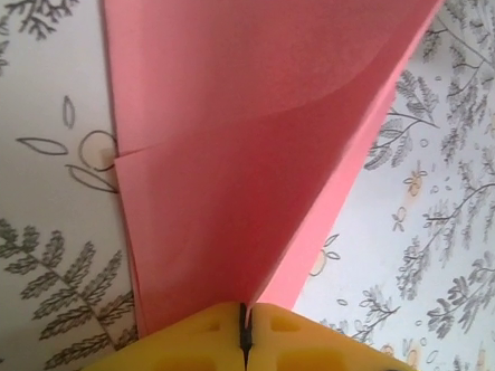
<question>How far must the fingertips go to be at the pink paper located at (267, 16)?</question>
<answer>roughly 6.6 centimeters</answer>
